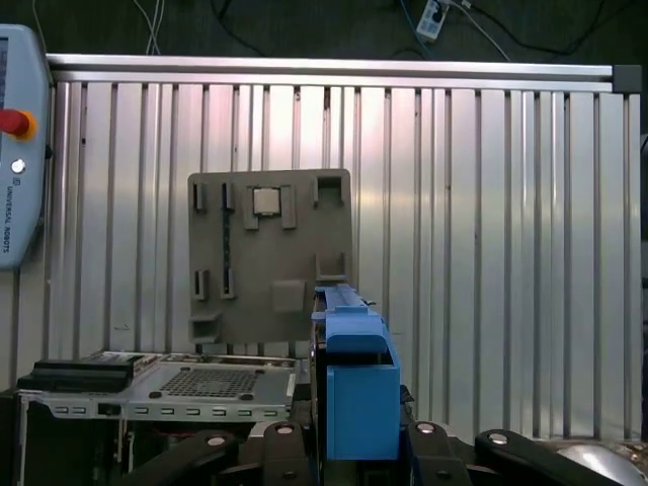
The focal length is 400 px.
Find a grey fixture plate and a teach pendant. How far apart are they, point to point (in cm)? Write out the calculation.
Grey fixture plate: pixel (271, 254), depth ~ 51.2 cm
Teach pendant: pixel (15, 152), depth ~ 48.0 cm
Difference in the image plane ~ 33.1 cm
Depth difference = 51.2 - 48.0 = 3.2 cm
Total distance = sqrt(difference in the image plane**2 + depth difference**2) = sqrt(33.1**2 + 3.2**2) = 33.3 cm
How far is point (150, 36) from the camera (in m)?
1.376
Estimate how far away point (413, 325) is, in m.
0.519
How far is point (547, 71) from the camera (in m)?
0.530
